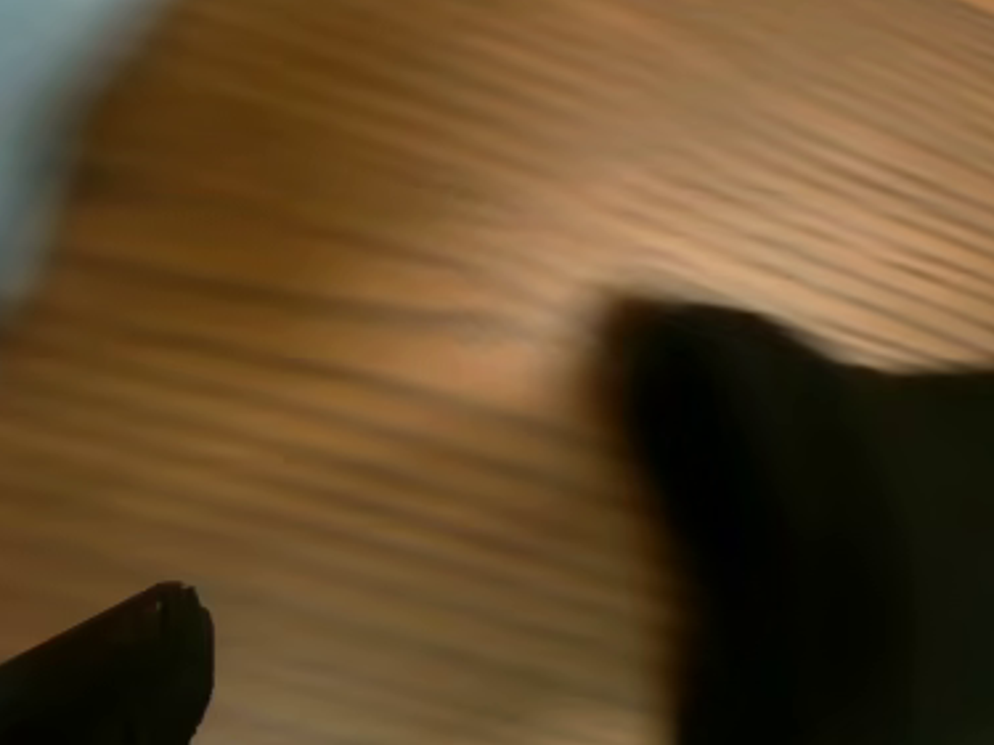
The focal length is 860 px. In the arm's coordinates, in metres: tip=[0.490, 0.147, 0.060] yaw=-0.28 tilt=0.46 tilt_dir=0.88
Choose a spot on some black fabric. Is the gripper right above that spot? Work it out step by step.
Black fabric: at (902, 510)
Going straight down, the gripper lands at: (552, 497)
Offset right in the image ≈ 0.070 m
Offset up in the image ≈ -0.006 m
Image right, in the arm's axes = (cos(yaw), sin(yaw)) = (cos(-0.28), sin(-0.28)) = (0.961, -0.276)
Image up, in the arm's axes = (-sin(yaw), cos(yaw)) = (0.276, 0.961)
Move = offset right · image right + offset up · image up = 0.070 · (0.961, -0.276) + (-0.006) · (0.276, 0.961) = (0.066, -0.025) m
New position = tip + move = (0.490, 0.147) + (0.066, -0.025) = (0.556, 0.122) m
Length of the move = √(0.066² + (-0.025)²) = 0.071 m
Lined up (within 0.02 m)? 0.071 ≥ 0.02, so no
